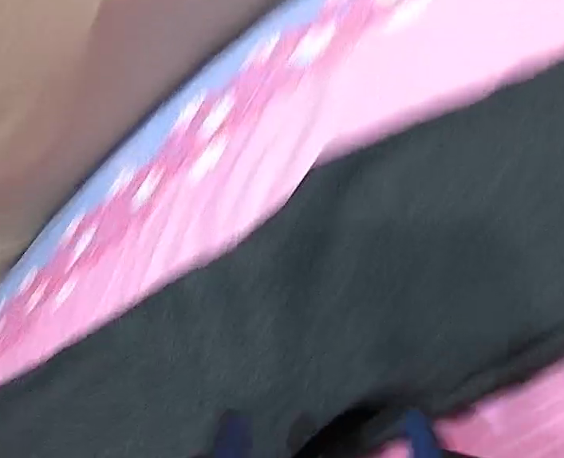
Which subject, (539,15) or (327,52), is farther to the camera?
(327,52)

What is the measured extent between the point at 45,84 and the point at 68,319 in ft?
0.750

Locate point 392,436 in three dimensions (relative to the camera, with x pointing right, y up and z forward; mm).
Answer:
(35, -66, 144)

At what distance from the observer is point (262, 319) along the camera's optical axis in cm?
21.4

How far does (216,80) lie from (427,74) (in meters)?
0.264

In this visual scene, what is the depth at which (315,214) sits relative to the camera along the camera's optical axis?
22.7 cm

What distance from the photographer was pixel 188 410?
0.209 meters

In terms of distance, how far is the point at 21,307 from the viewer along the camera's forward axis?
51.2 centimetres

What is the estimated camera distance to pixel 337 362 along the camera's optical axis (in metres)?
0.173

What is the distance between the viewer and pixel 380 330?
0.557ft

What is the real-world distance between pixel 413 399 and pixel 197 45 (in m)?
0.438

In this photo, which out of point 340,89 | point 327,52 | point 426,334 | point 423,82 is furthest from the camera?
point 327,52

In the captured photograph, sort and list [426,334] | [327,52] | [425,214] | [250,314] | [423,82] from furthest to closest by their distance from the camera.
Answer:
[327,52]
[423,82]
[250,314]
[425,214]
[426,334]

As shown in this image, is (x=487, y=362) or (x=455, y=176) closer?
(x=487, y=362)

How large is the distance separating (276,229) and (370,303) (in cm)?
7.6

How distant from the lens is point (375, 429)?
5.89 inches

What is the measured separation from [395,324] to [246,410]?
0.229 ft

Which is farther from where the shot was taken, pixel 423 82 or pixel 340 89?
pixel 340 89

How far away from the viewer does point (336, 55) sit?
34.2cm

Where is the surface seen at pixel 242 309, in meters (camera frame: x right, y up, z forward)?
(-0.018, -0.037, 0.226)

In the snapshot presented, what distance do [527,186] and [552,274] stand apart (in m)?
0.040

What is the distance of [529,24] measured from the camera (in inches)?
8.99

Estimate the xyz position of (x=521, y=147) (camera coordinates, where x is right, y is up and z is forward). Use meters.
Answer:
(0.094, 0.035, 0.178)
